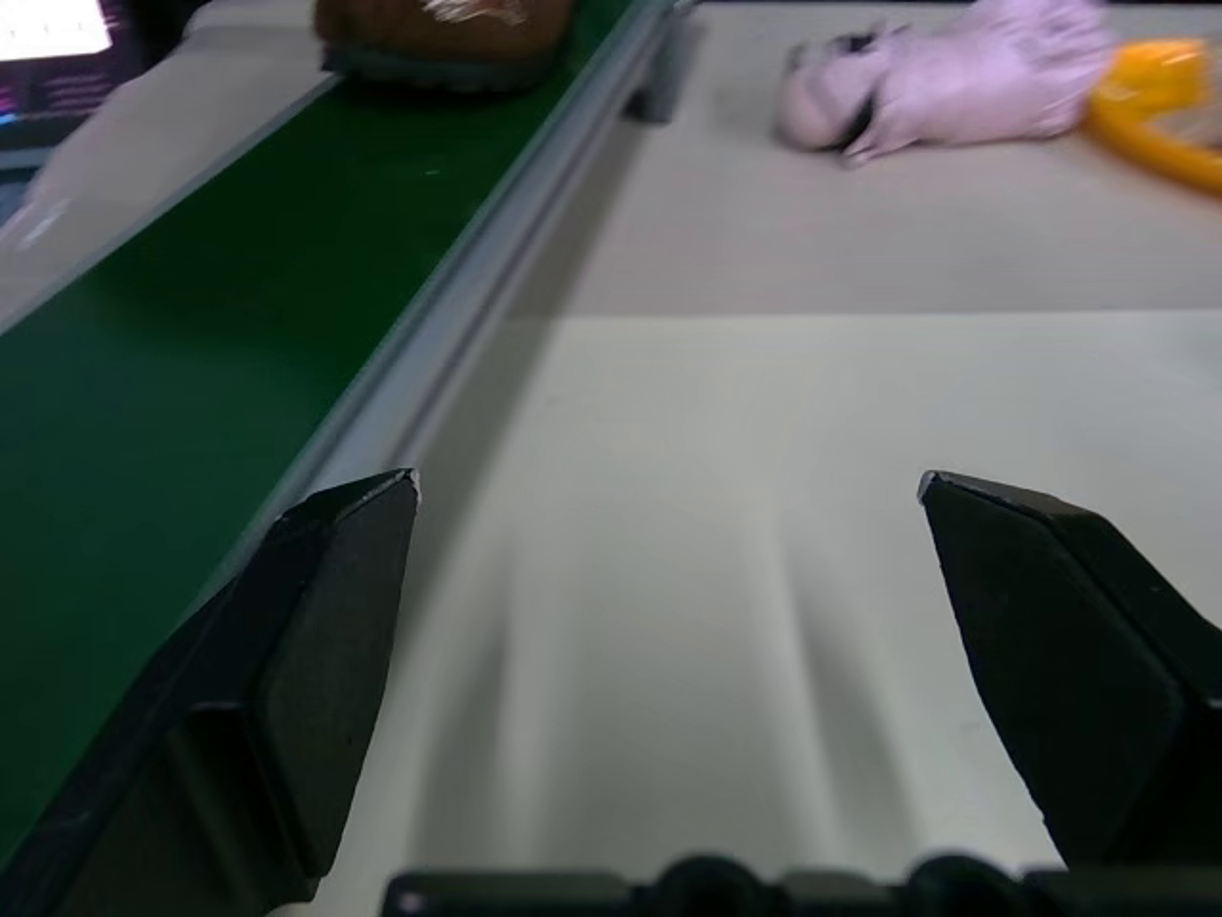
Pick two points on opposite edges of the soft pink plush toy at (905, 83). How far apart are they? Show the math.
Real size ≈ 16.6 cm
Edges: (782, 101), (1111, 54)
Apparent size = √((1111 − 782)² + (101 − 54)²) = 332 px
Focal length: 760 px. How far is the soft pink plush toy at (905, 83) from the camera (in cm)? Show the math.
Distance from the camera = focal length × real size ÷ apparent size = 760 × 16.6 ÷ 332 = 38.0 cm
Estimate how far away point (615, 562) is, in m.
0.197
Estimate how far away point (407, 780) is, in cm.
15.4
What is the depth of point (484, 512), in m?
0.207
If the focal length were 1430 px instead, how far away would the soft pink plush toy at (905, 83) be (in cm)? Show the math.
Distance from the camera = focal length × real size ÷ apparent size = 1430 × 16.6 ÷ 332 = 71.5 cm
